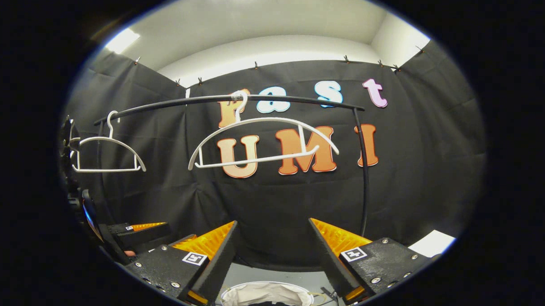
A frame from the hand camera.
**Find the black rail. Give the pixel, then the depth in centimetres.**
<230, 98>, 33.7 centimetres

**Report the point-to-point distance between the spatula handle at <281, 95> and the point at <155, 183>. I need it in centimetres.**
no spatula handle in view

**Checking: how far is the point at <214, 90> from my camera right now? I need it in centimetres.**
111.1

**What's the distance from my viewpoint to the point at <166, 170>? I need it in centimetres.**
82.8

